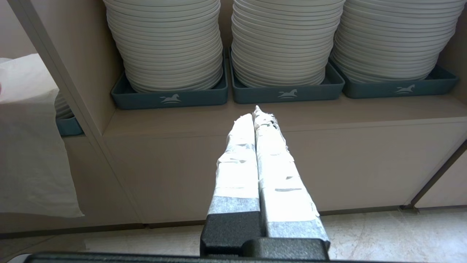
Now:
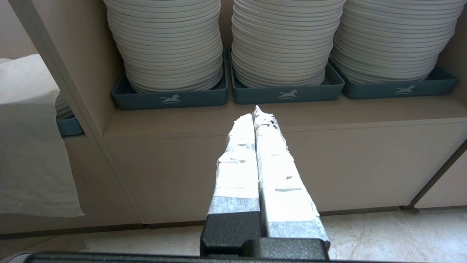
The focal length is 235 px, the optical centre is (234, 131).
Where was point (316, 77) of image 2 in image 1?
[316, 77]
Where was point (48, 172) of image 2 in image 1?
[47, 172]
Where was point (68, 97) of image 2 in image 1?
[67, 97]
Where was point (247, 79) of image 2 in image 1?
[247, 79]
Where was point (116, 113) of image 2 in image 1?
[116, 113]
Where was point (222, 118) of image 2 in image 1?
[221, 117]
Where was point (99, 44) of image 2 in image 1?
[99, 44]
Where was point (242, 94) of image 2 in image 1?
[241, 94]
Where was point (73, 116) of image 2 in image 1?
[72, 116]
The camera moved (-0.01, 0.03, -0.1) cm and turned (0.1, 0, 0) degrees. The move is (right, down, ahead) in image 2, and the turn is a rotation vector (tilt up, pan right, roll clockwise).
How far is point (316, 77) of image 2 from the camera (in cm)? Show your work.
Match in image 1: (316, 77)
Lens distortion: small
Without the rotation = (316, 77) rotated by (-0.1, 0, 0) degrees = (316, 77)
Shift in x = 316 - 316 = 0 px, too small to triangulate
Depth: about 53.0 cm
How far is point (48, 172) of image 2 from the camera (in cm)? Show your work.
Match in image 1: (47, 172)
Lens distortion: small
Without the rotation = (47, 172) rotated by (-0.1, 0, 0) degrees = (47, 172)
Shift in x = 47 - 48 = -1 px, too small to triangulate
Depth: about 47.6 cm
